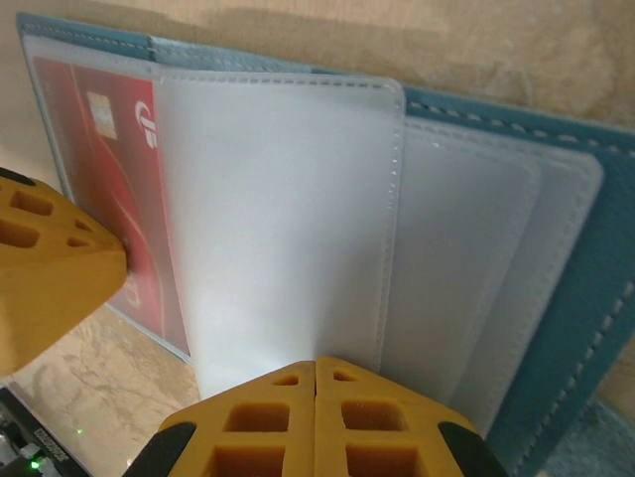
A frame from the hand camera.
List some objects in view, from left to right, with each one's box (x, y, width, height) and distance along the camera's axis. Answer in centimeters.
blue leather card holder: [17, 14, 618, 463]; 5.9 cm
red bank card: [33, 58, 156, 296]; 10.7 cm

